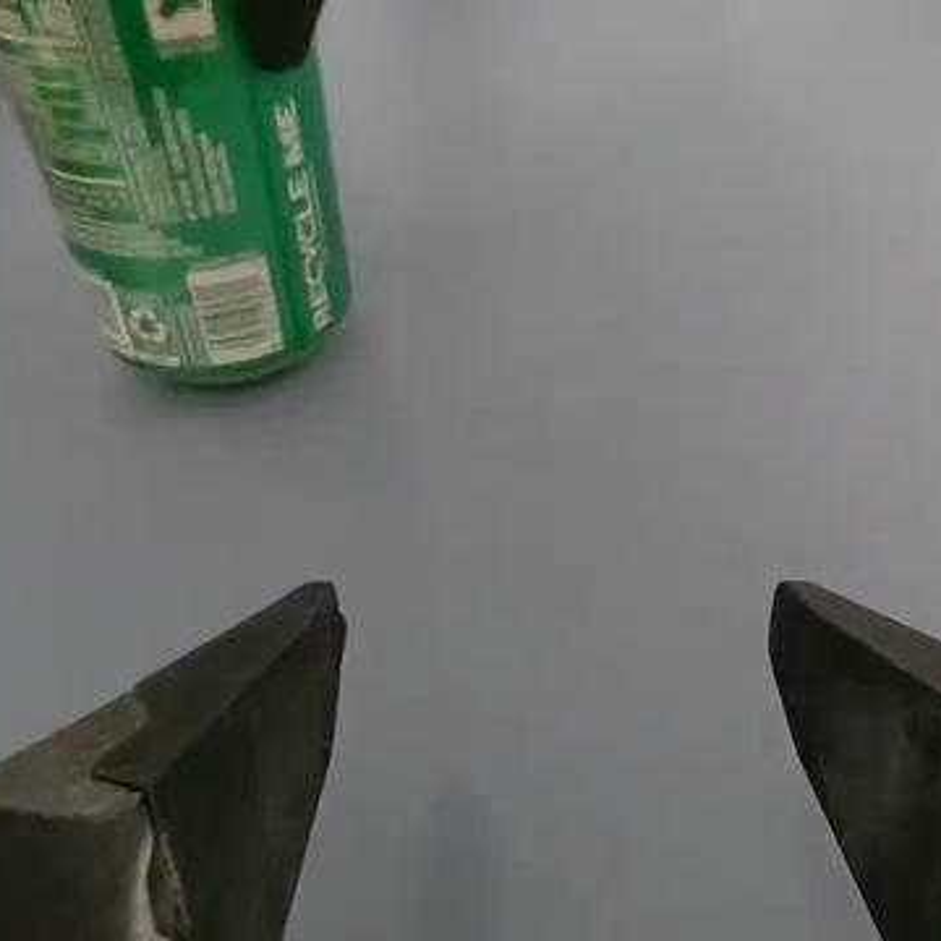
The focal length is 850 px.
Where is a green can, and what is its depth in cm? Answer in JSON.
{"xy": [165, 95], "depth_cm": 16.5}
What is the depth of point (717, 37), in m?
0.388
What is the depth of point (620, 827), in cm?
14.4
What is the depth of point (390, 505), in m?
0.196
